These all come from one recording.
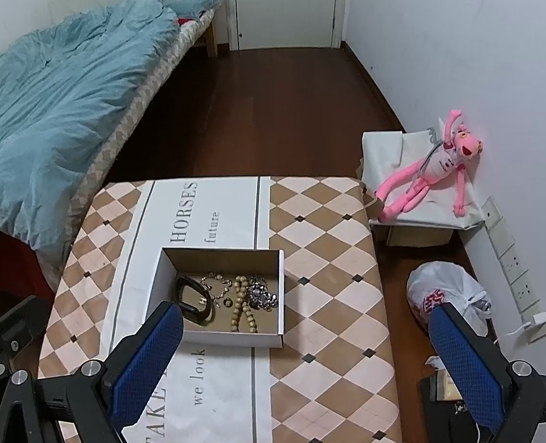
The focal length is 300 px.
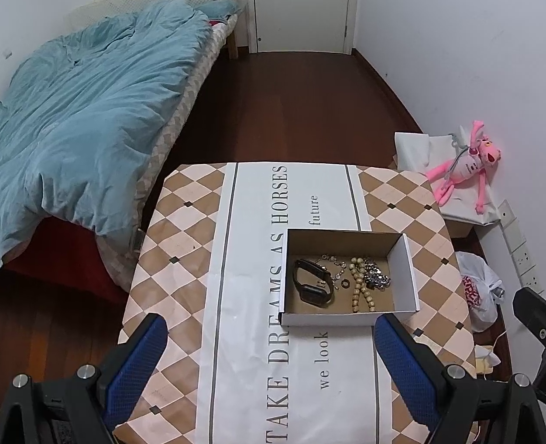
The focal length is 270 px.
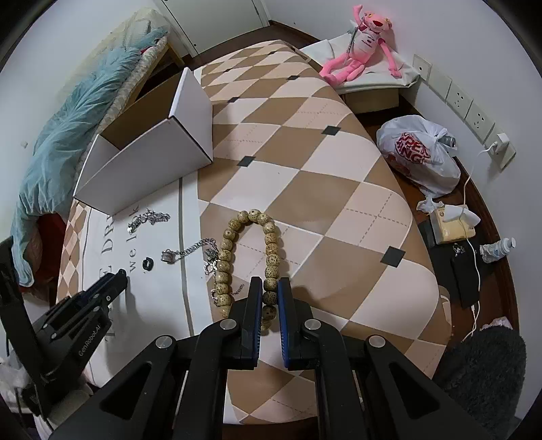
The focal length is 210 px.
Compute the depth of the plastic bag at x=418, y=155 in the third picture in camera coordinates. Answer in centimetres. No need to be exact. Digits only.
41
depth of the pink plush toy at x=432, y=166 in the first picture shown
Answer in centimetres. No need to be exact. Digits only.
83
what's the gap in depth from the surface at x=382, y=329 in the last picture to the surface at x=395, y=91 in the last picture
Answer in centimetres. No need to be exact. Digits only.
40
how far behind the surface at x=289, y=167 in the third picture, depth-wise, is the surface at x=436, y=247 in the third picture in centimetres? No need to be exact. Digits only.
28
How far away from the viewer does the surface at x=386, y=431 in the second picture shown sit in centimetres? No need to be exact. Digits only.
26
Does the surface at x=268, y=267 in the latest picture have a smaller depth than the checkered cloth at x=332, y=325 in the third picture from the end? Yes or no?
Yes
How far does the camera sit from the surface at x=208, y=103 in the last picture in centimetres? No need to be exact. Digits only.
23
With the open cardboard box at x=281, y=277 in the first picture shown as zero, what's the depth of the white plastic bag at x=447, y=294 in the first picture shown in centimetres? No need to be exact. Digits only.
30
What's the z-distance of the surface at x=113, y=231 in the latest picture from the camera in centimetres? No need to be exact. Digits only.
22
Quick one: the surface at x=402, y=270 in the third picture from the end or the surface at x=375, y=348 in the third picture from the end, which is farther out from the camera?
surface at x=402, y=270 in the third picture from the end
